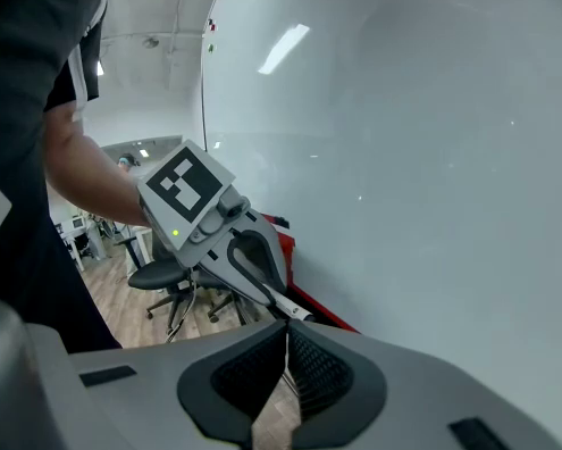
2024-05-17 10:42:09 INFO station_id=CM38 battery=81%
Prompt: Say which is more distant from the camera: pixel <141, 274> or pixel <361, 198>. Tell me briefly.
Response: That's pixel <141, 274>.

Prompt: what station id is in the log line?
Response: CM38

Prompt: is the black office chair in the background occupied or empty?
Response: The black office chair is empty.

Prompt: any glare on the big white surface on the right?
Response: Yes, there's a bright streak of reflected light near its upper left.

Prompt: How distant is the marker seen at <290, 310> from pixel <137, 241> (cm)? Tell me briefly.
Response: Close to 200.4 cm.

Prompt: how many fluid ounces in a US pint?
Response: A US pint is 16 US fluid ounces.

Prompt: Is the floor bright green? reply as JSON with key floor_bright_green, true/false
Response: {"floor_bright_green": false}

